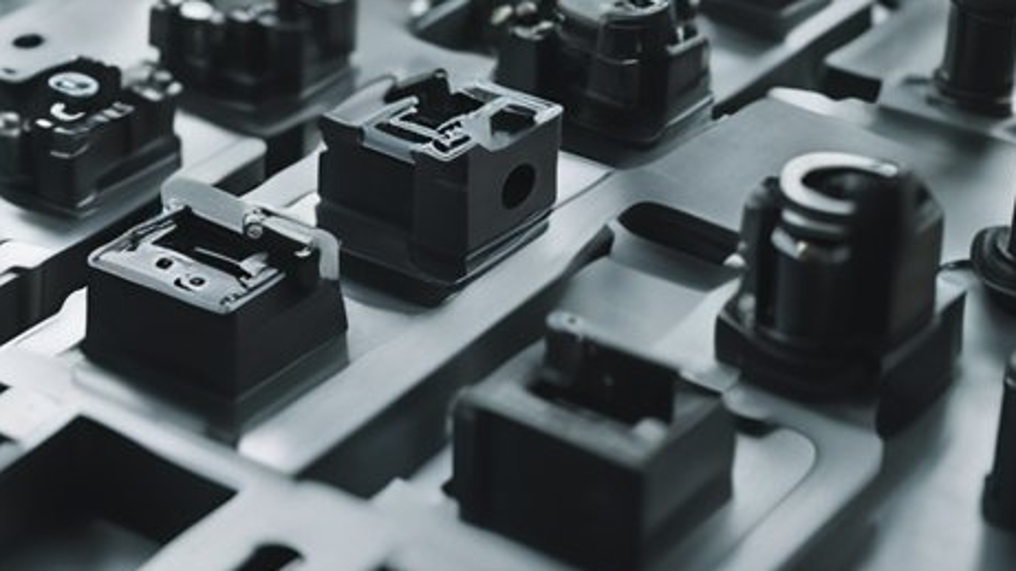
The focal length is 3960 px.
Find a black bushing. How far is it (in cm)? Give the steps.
Pixel: (842, 289)
Opposite edges: (814, 155), (878, 428)
Apparent size = sqrt((878 - 814)^2 + (428 - 155)^2) = 280 px
Actual size: about 5.3 cm
Depth = focal length * actual size / apparent size = 3960 * 5.3 / 280 = 75.0 cm
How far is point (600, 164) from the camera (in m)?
0.836
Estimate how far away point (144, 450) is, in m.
0.733
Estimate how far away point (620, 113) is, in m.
0.842
